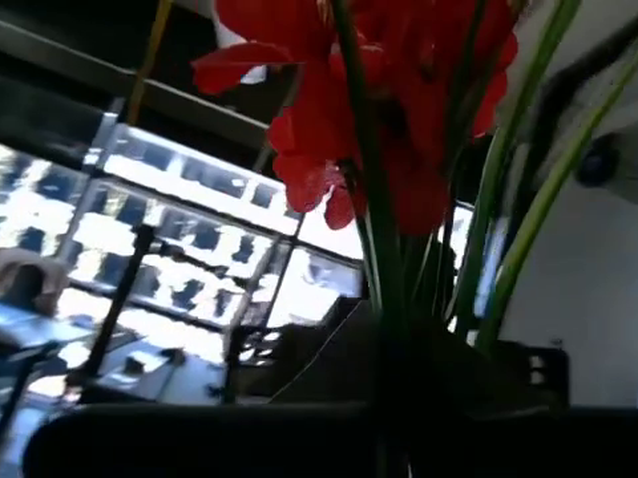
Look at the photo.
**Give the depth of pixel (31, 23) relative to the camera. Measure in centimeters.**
~323.7 centimeters.

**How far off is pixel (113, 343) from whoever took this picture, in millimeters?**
~1170 millimeters.

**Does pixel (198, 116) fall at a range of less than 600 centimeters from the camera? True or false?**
True.

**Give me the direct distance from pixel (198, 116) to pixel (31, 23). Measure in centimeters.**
~127.9 centimeters.

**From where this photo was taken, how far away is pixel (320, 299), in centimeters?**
~367.7 centimeters.

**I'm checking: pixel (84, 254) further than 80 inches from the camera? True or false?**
True.

